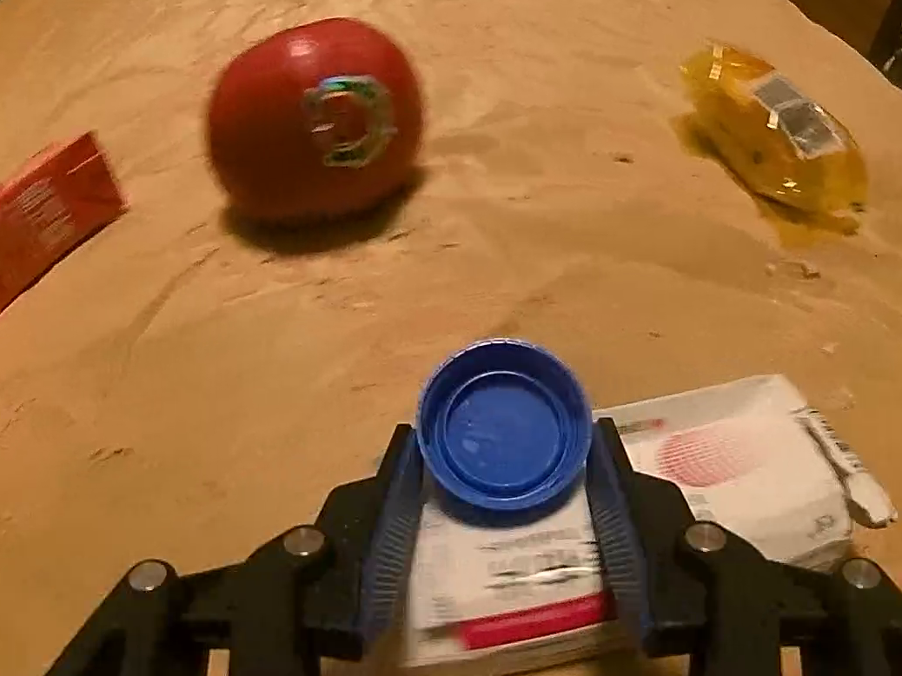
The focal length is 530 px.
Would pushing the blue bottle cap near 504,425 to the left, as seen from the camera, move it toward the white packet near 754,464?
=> no
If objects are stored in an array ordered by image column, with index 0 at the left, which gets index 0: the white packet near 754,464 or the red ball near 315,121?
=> the red ball
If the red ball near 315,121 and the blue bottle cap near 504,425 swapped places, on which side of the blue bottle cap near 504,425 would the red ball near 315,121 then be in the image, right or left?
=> right
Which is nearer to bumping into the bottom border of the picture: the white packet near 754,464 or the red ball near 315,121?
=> the white packet
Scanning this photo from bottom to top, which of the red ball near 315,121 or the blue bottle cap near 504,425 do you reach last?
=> the red ball
